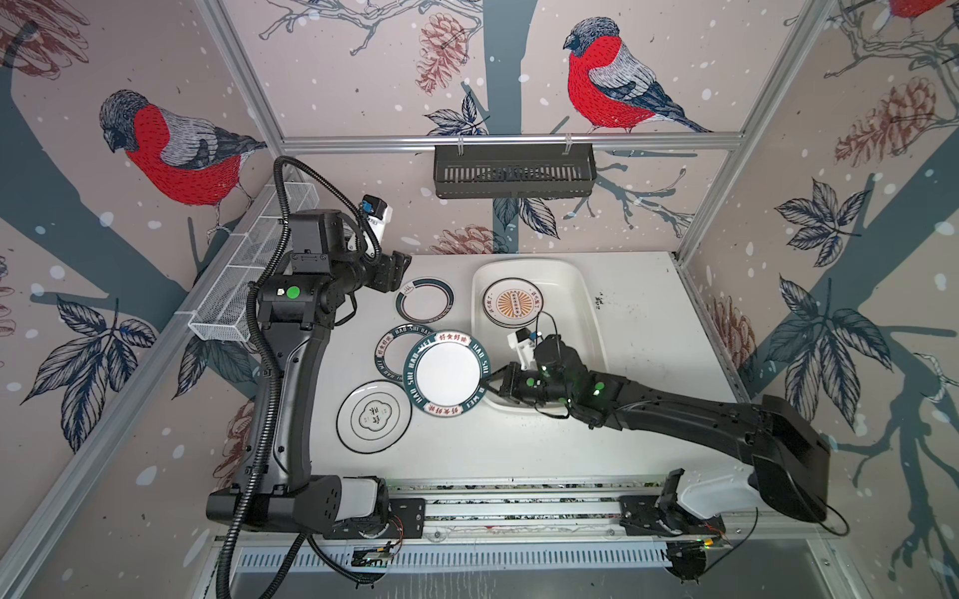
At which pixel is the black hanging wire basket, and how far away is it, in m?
(463, 171), 0.958 m
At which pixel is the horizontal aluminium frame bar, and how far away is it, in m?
(354, 145), 0.901 m
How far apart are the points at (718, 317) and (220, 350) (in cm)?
129.0
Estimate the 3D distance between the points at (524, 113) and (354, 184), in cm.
52.8
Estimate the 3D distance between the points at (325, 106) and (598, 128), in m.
0.69
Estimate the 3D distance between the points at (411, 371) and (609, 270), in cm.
75.6
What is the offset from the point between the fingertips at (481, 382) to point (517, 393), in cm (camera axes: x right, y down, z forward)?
6.8, 0.0, -8.0
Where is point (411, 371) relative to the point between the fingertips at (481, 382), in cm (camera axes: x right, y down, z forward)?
-14.6, -2.2, 0.3
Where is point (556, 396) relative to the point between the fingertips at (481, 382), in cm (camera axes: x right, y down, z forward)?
13.5, -0.4, -11.1
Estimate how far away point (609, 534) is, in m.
0.73
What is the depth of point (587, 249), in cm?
125.5
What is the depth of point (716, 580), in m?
0.69
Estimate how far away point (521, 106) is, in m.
0.91
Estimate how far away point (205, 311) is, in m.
0.67
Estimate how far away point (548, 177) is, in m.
1.07
